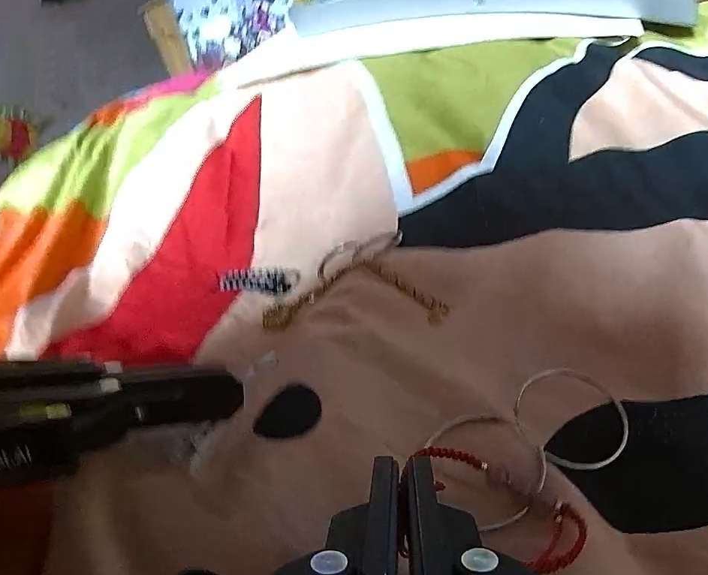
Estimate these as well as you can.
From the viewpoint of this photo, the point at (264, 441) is 15.7 cm away.
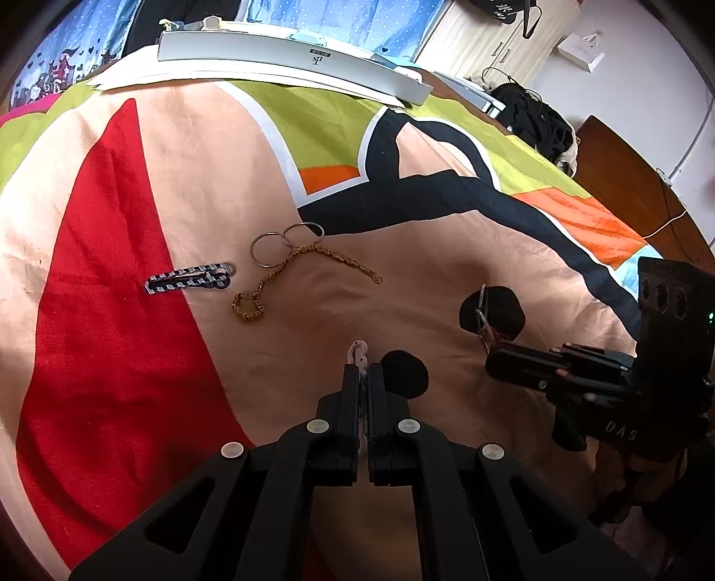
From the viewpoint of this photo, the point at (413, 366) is 13.9 cm away.
